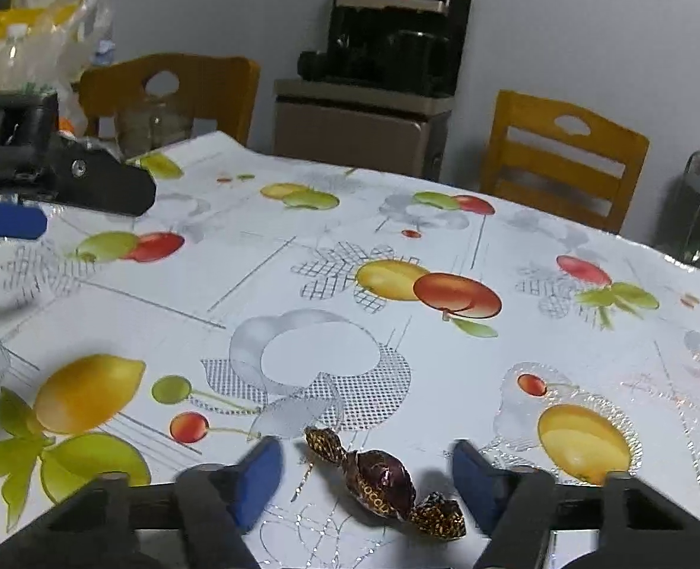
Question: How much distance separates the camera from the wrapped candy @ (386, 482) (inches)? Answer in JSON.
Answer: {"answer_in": 5.4}

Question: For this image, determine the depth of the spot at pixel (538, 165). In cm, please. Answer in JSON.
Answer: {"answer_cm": 108.1}

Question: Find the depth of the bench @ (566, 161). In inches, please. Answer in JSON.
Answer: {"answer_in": 41.3}

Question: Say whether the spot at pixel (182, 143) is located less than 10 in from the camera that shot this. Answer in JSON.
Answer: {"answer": false}

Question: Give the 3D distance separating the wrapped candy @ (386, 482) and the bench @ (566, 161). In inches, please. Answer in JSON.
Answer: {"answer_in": 45.0}

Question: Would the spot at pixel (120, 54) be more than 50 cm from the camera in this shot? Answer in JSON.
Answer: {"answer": true}

